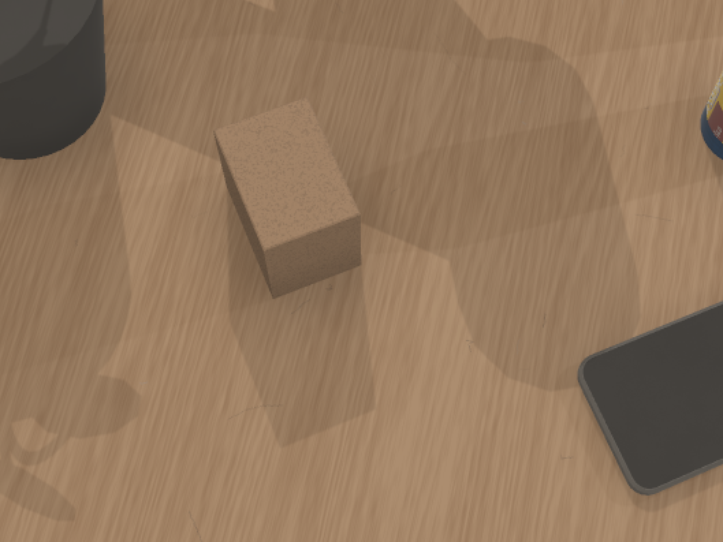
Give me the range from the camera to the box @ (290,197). 62.8 cm
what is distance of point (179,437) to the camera 65.6 cm
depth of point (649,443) 64.5 cm
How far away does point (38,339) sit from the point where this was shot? 67.5 cm
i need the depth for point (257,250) 65.7 cm
